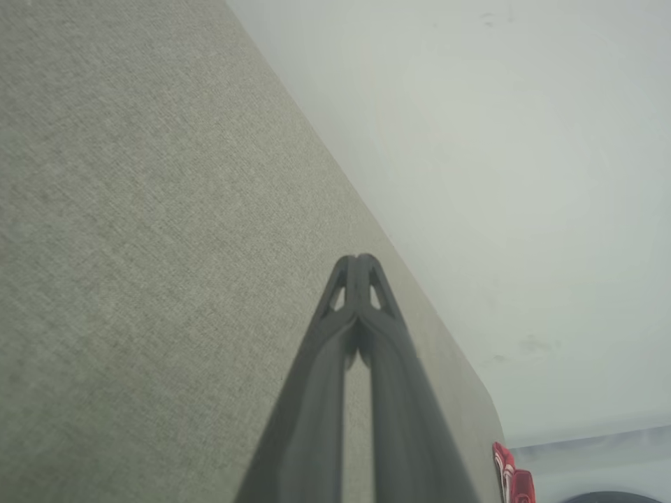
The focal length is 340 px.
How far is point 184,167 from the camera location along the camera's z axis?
21.6 centimetres

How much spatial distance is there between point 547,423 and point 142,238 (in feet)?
4.08

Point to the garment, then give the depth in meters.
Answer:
[511, 478], 0.504 meters

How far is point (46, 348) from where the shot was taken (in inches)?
5.41

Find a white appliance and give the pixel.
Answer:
(659,461)

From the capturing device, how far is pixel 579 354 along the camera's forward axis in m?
0.81

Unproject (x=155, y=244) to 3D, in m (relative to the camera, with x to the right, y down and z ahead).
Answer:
(-0.092, -0.004, 0.184)

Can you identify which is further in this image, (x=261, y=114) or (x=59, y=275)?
(x=261, y=114)

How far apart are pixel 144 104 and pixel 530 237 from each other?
674 mm

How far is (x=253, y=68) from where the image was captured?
0.34m

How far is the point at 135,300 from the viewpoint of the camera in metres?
0.17

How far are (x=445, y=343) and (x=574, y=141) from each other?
405 mm

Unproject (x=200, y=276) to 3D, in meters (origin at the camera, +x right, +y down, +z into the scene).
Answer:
(-0.075, 0.014, 0.199)

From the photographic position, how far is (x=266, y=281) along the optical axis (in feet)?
0.78

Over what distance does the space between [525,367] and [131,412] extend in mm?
973

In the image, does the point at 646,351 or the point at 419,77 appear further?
the point at 646,351

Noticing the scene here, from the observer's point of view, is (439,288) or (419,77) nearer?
(419,77)

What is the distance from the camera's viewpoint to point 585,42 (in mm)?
446

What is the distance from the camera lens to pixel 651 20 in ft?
1.34
